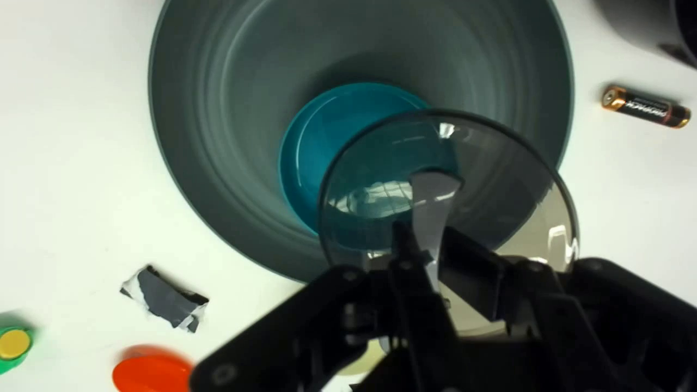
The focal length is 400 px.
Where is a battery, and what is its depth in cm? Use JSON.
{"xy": [647, 106], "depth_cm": 23.5}
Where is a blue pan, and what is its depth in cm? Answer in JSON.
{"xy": [321, 136], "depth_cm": 27.1}
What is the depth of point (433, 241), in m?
0.16
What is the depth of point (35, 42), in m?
0.26
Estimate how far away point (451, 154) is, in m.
0.17
